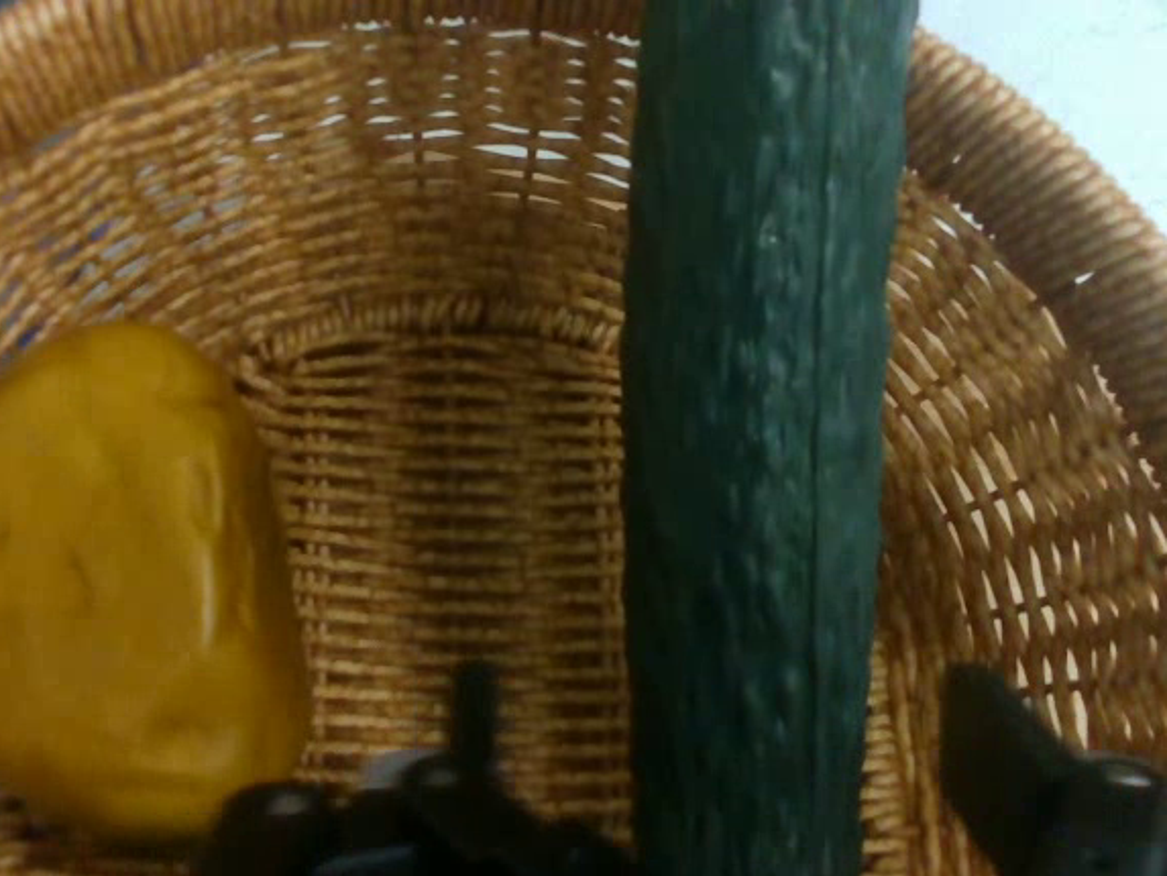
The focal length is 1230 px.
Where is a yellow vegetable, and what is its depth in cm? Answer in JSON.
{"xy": [108, 571], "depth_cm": 20.1}
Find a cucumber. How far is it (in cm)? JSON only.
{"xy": [760, 406], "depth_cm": 17.1}
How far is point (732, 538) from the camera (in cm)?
17.3
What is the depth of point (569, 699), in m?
0.24
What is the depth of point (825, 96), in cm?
16.6
